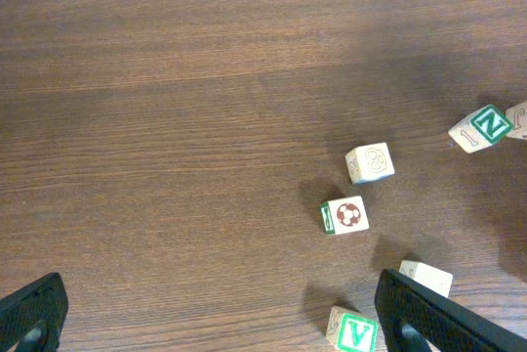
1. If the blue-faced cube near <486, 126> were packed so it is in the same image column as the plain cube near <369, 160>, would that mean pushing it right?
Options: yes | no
no
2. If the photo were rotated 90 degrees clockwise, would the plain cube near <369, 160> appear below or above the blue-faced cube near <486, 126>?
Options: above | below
above
